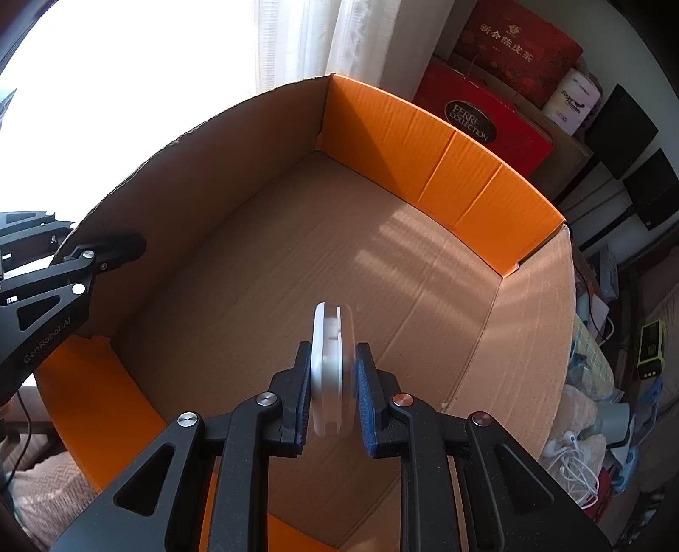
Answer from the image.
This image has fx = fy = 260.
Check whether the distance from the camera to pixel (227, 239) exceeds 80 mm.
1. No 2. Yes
2
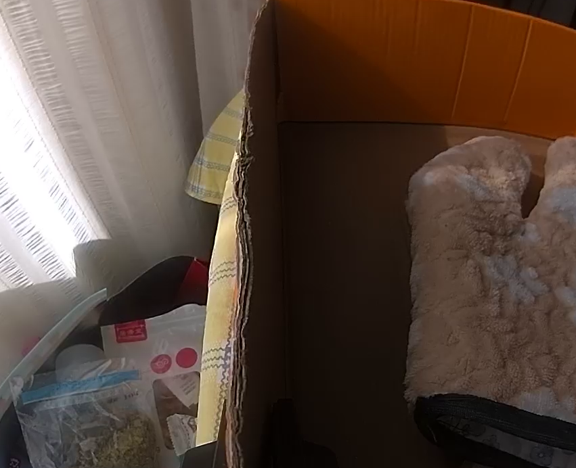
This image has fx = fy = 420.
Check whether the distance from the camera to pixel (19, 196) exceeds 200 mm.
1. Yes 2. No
1
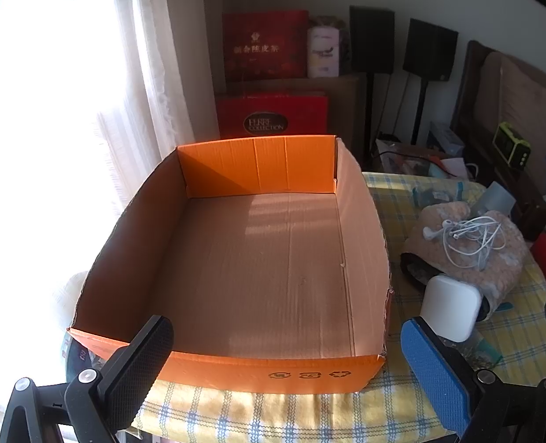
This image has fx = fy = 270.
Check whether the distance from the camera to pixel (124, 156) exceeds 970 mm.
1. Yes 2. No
2
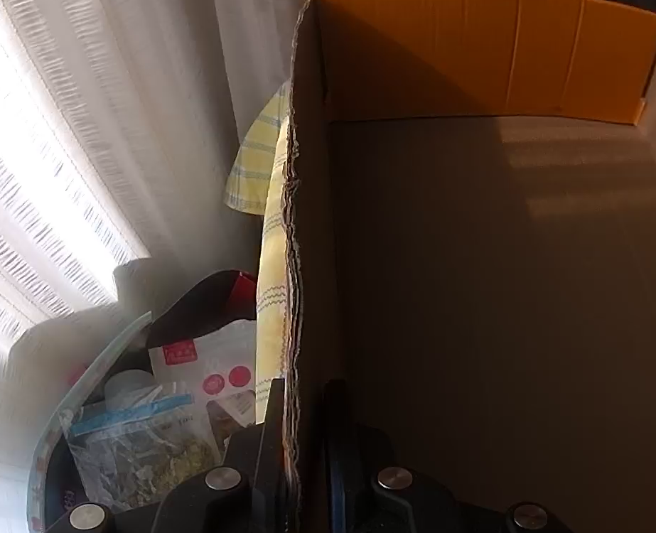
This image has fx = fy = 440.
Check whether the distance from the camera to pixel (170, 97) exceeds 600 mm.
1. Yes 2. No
2
